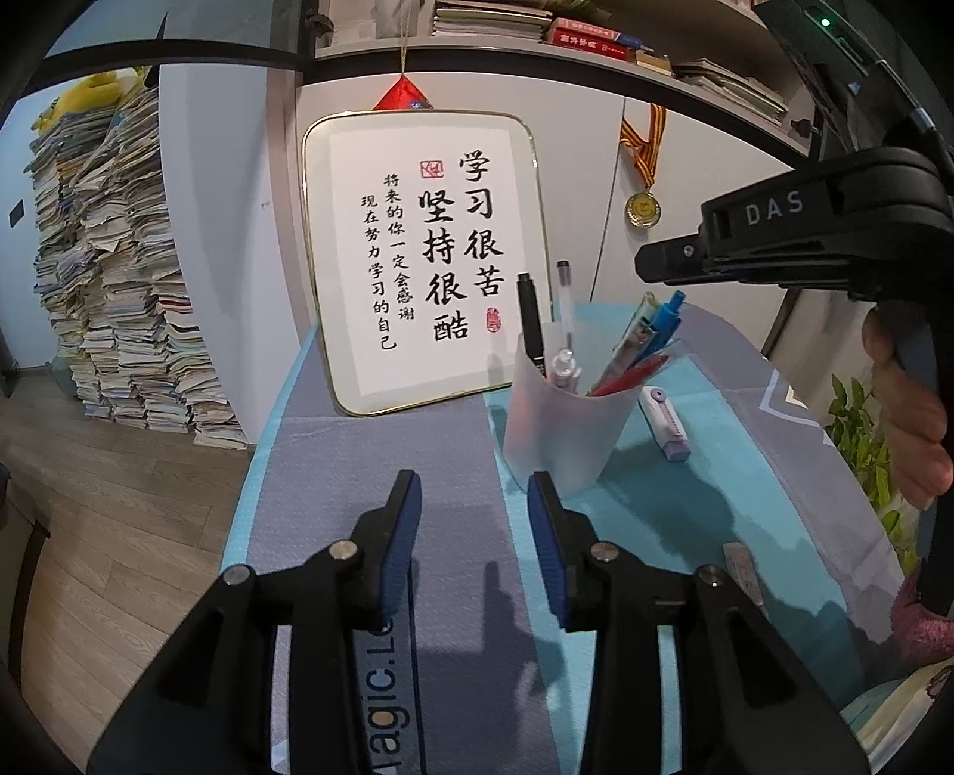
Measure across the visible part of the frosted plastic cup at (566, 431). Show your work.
Physical span: about 6.9 cm
Edge pixels: (509, 407), (611, 451)
Span in pixels = sqrt((611 - 509)^2 + (451 - 407)^2) = 111 px
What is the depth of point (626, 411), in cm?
19.4
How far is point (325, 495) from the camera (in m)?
0.221
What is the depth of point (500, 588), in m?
0.184
